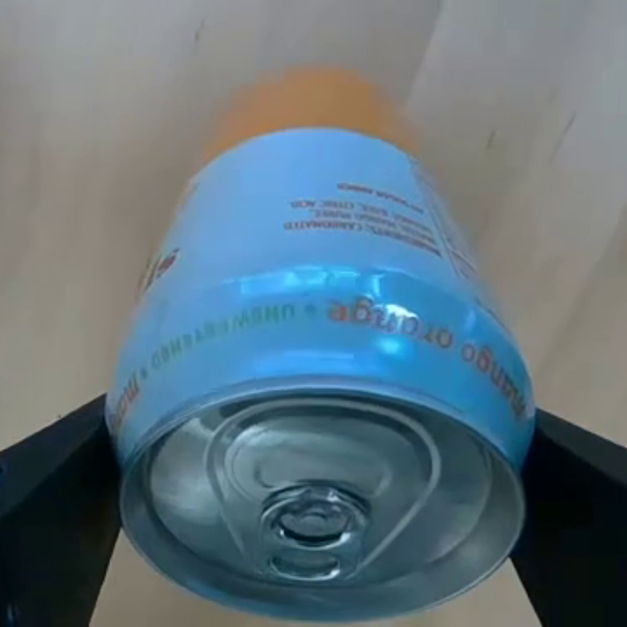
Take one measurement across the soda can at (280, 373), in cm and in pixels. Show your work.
Actual span ≈ 6.1 cm
Opposite edges: (115, 373), (526, 373)
Apparent span = 526 − 115 = 411 px
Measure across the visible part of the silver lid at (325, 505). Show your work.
Actual span ≈ 5.9 cm
Opposite edges: (122, 505), (521, 505)
Apparent span = 521 − 122 = 399 px
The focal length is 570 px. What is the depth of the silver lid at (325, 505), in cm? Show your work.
Depth = focal length × actual span / apparent span = 570 × 5.9 / 399 = 8.4 cm
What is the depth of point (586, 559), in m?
0.073
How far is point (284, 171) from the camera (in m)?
0.098
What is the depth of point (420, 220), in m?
0.091
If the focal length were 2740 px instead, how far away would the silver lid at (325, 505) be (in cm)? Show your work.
Depth = focal length × actual span / apparent span = 2740 × 5.9 / 399 = 40.5 cm
